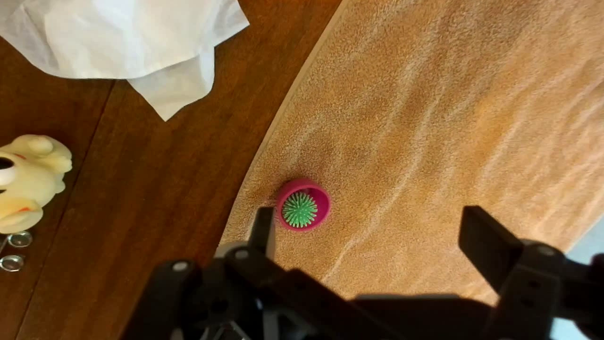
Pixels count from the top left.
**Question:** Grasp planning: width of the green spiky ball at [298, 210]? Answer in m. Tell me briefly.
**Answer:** About 0.037 m.

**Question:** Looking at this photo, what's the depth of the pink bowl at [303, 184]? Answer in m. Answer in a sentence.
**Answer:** The pink bowl at [303, 184] sits about 0.363 m away.

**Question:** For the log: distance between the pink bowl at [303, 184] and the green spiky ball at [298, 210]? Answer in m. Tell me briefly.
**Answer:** Estimated: 0.029 m.

